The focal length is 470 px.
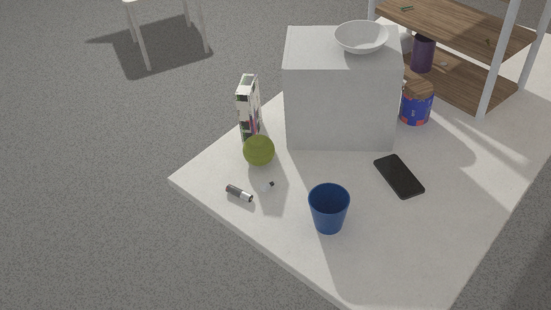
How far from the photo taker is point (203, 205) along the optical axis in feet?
3.81

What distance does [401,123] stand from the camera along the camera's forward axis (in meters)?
1.32

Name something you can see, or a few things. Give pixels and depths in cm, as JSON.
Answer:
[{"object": "bowl", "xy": [361, 36], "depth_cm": 115.7}, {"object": "box", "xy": [248, 106], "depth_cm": 121.0}, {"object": "battery", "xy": [239, 193], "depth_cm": 114.8}, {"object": "jar", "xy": [416, 102], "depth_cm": 124.1}]

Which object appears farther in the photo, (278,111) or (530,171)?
(278,111)

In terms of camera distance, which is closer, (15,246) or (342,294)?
(342,294)

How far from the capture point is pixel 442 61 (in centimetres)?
149.0

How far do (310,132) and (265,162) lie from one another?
0.457ft

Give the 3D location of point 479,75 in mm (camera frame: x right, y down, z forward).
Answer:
(615, -238, 1423)

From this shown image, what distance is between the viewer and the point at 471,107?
1.32m

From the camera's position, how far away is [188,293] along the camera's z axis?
5.961 feet

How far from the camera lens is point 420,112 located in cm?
126.2

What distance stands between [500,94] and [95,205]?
1.73 m

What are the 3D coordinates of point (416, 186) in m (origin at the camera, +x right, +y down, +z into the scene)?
(0.341, 0.075, 1.142)

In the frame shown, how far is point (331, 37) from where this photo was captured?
3.850 ft

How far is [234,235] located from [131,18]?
1.45 meters

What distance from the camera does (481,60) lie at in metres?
1.21

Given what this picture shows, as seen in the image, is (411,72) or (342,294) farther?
(411,72)

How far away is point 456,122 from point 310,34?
1.569 ft
